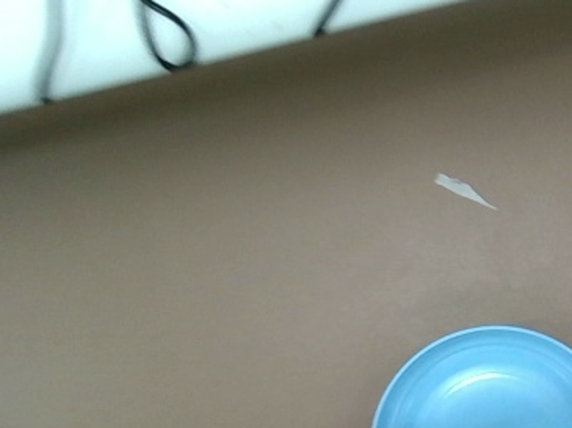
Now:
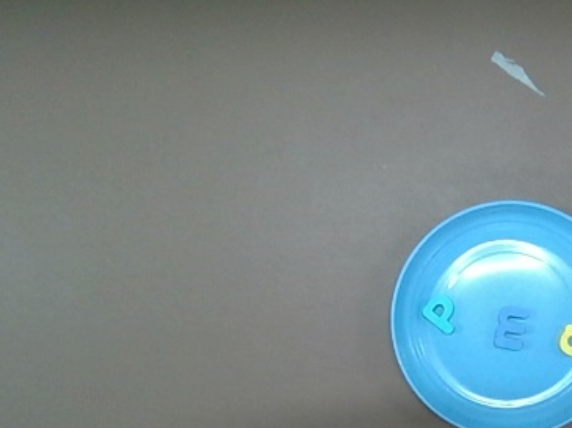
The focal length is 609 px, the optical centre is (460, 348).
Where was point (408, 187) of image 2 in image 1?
[370, 325]
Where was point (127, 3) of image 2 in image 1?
[70, 192]
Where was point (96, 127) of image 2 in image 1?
[55, 316]
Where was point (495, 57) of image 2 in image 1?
[440, 179]
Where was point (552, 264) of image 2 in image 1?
[533, 380]
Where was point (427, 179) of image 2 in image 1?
[388, 314]
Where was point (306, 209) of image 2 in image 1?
[271, 364]
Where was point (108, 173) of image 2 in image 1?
[73, 359]
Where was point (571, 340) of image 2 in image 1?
out of view
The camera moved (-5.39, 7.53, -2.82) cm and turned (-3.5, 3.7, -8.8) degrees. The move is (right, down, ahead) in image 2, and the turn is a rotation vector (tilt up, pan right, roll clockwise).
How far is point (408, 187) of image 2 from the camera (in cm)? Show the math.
Match in image 1: (370, 325)
Lens distortion: small
Corrected for the turn = (370, 325) rotated by (3.5, -3.7, 8.8) degrees = (337, 270)
Parallax in y = 270 - 187 = 83 px
Pixels from centre = 270 - 348 = -78 px
Depth = (focal length * move down - pixels from centre * move ahead) / parallax = (609 * 7.53 - (-78) * (-2.82)) / 83 = (4585.77 - 219.96) / 83 = 4365.81 / 83 = 52.6 cm
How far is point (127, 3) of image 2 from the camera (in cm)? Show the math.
Match in image 1: (70, 192)
Lens distortion: small
Corrected for the turn = (70, 192) rotated by (3.5, -3.7, 8.8) degrees = (37, 78)
Parallax in x = 37 - 127 = -90 px
Pixels from centre = 37 - 460 = -423 px
Depth = (focal length * move right - pixels from centre * move ahead) / parallax = (609 * (-5.39) - (-423) * (-2.82)) / (-90) = (-3282.51 - 1192.86) / (-90) = -4475.37 / (-90) = 49.7 cm
